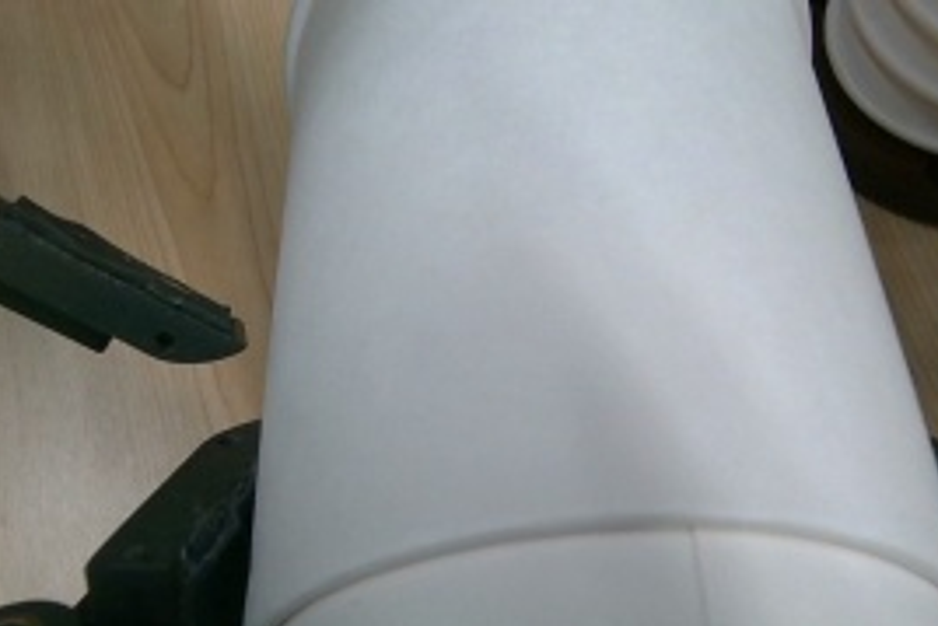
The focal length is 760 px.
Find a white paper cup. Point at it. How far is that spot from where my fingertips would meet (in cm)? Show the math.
Where the fingertips would meet: at (558, 463), depth ≈ 11.2 cm
White paper cup: at (582, 368), depth ≈ 5.7 cm
Ahead = object depth − fingertip depth = 5.7 − 11.2 = -5.5 cm
Right of the fingertips ≈ -0.3 cm
Down from the fingertips ≈ -1.0 cm
Distance = √(ahead² + right² + down²) = √((-5.5)² + (-0.3)² + (-1.0)²) = 5.6 cm
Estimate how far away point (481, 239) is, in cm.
6.2
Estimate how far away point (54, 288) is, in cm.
11.0
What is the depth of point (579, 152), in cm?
6.4
